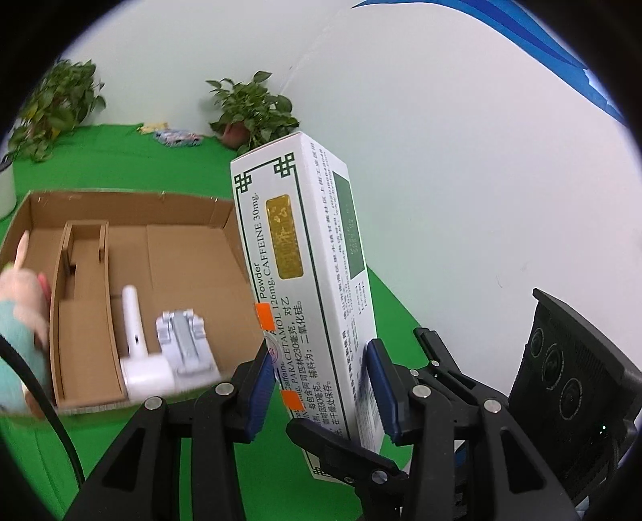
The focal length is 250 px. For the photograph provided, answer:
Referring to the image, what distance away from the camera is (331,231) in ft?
0.322

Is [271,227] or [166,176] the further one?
[166,176]

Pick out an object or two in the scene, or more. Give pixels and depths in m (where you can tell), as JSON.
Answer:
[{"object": "long white medicine box", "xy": [305, 281], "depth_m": 0.095}, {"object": "open cardboard box", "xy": [120, 209], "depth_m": 0.313}, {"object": "plush toy", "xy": [20, 329]}]

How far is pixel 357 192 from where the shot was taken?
29.96 inches

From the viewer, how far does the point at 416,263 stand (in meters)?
0.659

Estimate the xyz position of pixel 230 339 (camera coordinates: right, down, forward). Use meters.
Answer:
(-0.130, 0.089, 0.322)

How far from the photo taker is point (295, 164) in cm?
8.7

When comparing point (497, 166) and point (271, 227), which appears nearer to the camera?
point (271, 227)

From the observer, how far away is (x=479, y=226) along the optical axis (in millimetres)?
530

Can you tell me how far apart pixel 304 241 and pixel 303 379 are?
61 millimetres

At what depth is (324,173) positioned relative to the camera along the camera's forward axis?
0.100m

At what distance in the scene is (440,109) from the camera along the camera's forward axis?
0.538 m

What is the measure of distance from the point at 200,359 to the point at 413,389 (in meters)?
0.256

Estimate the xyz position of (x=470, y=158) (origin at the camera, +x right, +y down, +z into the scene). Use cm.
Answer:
(39.2, -31.3, 51.6)

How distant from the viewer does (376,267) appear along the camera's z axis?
29.34 inches

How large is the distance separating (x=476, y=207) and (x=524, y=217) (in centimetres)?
13.4

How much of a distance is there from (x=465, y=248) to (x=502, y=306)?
18.2 centimetres

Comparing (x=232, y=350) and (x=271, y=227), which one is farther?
(x=232, y=350)
